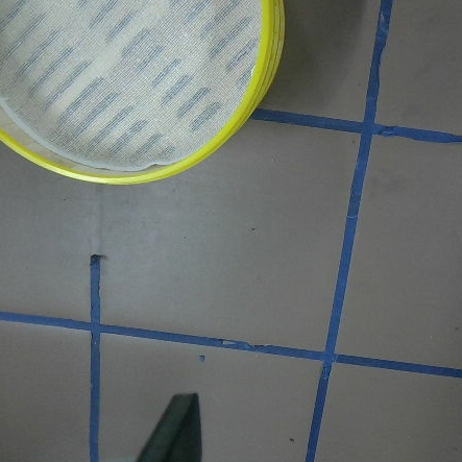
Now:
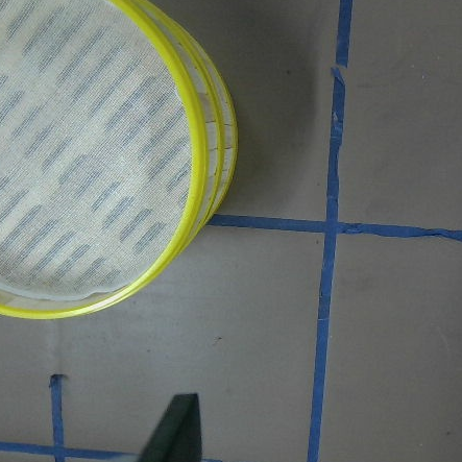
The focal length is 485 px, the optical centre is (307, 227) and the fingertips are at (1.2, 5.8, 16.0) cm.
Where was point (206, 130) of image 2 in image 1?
[274, 9]
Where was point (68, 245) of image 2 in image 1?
[127, 119]
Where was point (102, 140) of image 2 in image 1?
[167, 14]
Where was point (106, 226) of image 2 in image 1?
[165, 103]
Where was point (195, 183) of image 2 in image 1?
[262, 58]
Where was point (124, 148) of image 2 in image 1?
[188, 24]
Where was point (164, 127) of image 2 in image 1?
[228, 6]
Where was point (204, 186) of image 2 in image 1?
[267, 66]
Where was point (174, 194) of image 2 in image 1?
[233, 74]
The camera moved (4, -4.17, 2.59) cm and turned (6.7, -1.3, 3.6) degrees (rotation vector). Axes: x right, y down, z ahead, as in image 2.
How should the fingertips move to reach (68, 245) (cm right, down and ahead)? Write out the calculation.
In image 1: (127, 119)
Lens distortion: small
Without the rotation = (127, 119) rotated by (-6.7, 1.3, -3.6) degrees = (138, 189)
Disparity in x = 138 - 68 = 70 px
Pixels from centre = 138 - 307 = -169 px
Depth = (focal length * move right - pixels from centre * move ahead) / disparity = (485 * 4 - (-169) * 2.59) / 70 = (1940 - (-437.71)) / 70 = 2377.71 / 70 = 34.0 cm
Right of the camera = (x - centre x) * depth / focal length = (68 - 307) * 34.0 / 485 = -16.8 cm
Down from the camera = (y - centre y) * depth / focal length = (245 - 227) * 34.0 / 485 = 1.3 cm
From the fingertips = (right, down, depth) - fingertips = (-16.8, 1.3, 34.0) - (1.2, 5.8, 16.0) = (-18.0, -4.5, 18.0) cm
Would the fingertips close on that exact spot? no
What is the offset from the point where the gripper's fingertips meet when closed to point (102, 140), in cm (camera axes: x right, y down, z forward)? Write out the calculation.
In image 1: (167, 14)
Lens distortion: small
Without the rotation = (167, 14) rotated by (-6.7, 1.3, -3.6) degrees = (174, 88)
Disparity in x = 174 - 102 = 72 px
Pixels from centre = 174 - 307 = -133 px
Depth = (focal length * move right - pixels from centre * move ahead) / disparity = (485 * 4 - (-133) * 2.59) / 72 = (1940 - (-344.47)) / 72 = 2284.47 / 72 = 31.7 cm
Right of the camera = (x - centre x) * depth / focal length = (102 - 307) * 31.7 / 485 = -13.4 cm
Down from the camera = (y - centre y) * depth / focal length = (140 - 227) * 31.7 / 485 = -5.7 cm
From the fingertips = (right, down, depth) - fingertips = (-13.4, -5.7, 31.7) - (1.2, 5.8, 16.0) = (-14.6, -11.5, 15.7) cm
Would the fingertips close on that exact spot? no
